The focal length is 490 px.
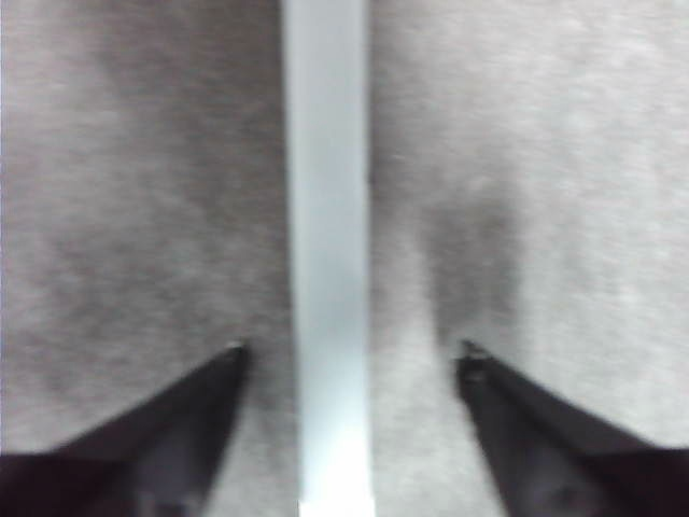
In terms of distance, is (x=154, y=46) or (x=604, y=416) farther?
(x=604, y=416)

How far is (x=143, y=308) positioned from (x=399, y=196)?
0.08 metres

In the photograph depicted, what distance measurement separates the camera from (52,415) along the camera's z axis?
129 mm

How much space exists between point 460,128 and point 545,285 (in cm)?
5.6

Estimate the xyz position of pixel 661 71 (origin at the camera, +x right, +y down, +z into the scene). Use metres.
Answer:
(0.103, -0.063, 0.164)

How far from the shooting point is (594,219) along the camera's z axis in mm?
159

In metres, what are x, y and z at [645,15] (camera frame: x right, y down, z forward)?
(0.098, -0.081, 0.163)

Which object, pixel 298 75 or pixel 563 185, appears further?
pixel 563 185

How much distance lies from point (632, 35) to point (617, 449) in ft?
0.47

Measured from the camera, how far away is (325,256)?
0.408ft

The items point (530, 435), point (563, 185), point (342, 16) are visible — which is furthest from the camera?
point (563, 185)

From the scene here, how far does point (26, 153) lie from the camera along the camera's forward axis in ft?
0.42

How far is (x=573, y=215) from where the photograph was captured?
0.516 feet

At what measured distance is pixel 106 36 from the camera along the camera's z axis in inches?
5.19

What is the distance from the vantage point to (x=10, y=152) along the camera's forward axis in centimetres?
12.7

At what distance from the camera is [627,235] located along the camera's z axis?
0.528ft

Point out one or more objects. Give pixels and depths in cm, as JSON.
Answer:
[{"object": "pale handle", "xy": [328, 260], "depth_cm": 12.4}]

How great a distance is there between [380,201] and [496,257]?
0.134ft
